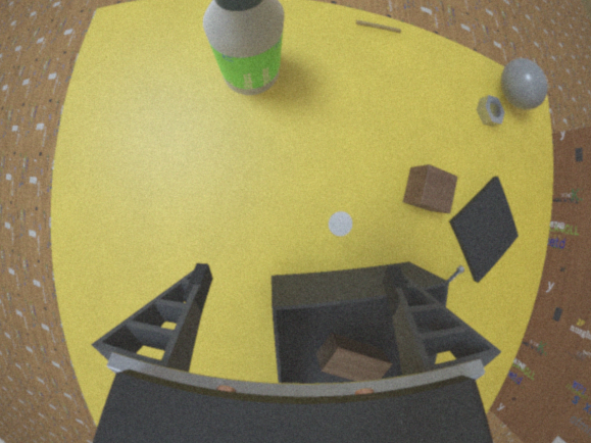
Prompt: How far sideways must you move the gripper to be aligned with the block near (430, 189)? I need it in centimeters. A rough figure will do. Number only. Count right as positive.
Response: +11

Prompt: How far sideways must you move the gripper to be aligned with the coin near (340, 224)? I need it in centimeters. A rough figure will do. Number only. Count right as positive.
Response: +4

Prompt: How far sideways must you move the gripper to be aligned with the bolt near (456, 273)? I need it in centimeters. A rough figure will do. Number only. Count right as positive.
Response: +17

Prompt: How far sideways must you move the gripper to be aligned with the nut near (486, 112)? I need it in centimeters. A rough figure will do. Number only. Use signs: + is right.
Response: +21

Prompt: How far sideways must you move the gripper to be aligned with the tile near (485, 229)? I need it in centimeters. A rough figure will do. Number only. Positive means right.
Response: +21

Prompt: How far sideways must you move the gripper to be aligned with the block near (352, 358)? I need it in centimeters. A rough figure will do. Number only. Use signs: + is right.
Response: +5

